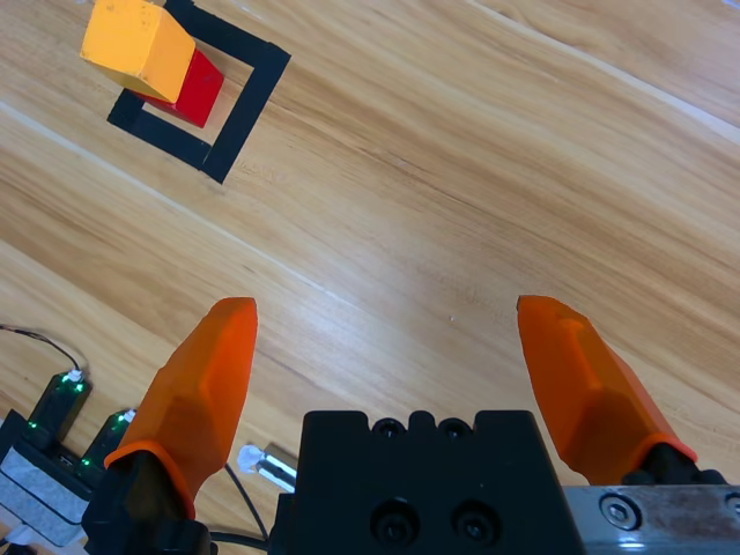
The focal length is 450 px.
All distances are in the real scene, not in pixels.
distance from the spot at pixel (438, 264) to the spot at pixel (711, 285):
0.17 m
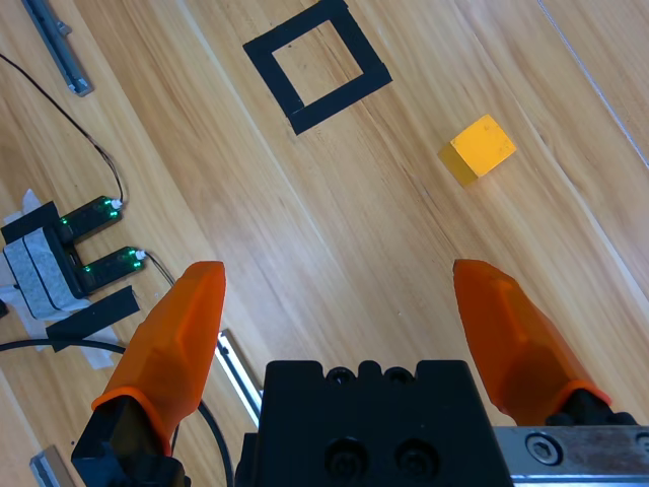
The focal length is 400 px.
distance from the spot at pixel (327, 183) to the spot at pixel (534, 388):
0.28 m
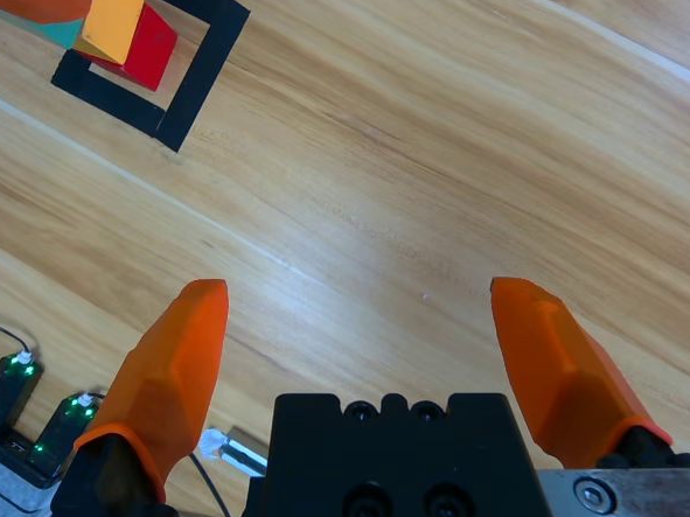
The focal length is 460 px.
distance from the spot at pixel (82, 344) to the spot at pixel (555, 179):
0.33 m
